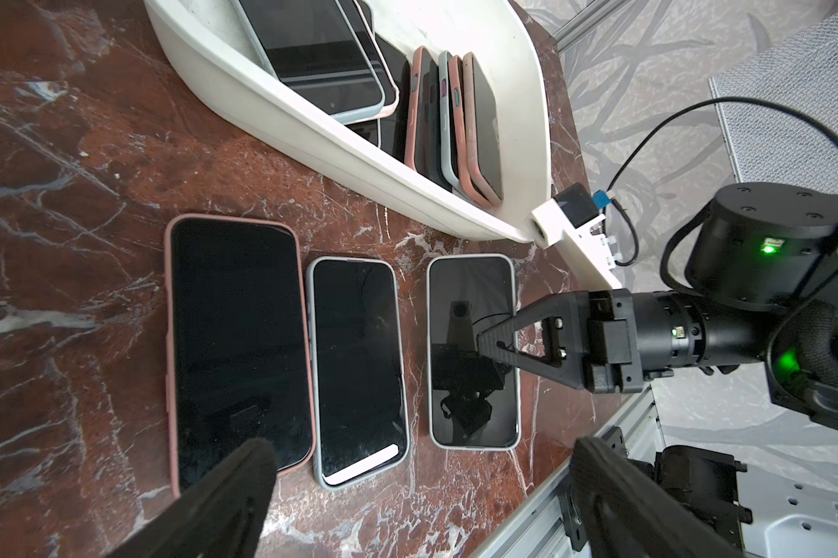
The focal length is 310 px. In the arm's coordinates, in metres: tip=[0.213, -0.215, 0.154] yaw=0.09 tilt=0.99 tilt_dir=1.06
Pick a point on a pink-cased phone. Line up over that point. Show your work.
Pink-cased phone: pixel (186, 215)
Where the gripper would land: (280, 417)
Offset right in the image ≈ -0.066 m
Offset up in the image ≈ 0.106 m
Image right, in the arm's axes = (cos(yaw), sin(yaw)) = (cos(0.09), sin(0.09)) = (0.996, 0.090)
Image up, in the arm's axes = (-sin(yaw), cos(yaw)) = (-0.090, 0.996)
Move = offset right × image right + offset up × image up = -0.066 × (0.996, 0.090) + 0.106 × (-0.090, 0.996) = (-0.075, 0.100) m
Target = tip + move = (0.213, -0.215) + (-0.075, 0.100) = (0.138, -0.115) m
Length of the move = √((-0.075)² + 0.100²) = 0.125 m
Lined up before moving (within 0.02 m)? 0.125 ≥ 0.02, so no
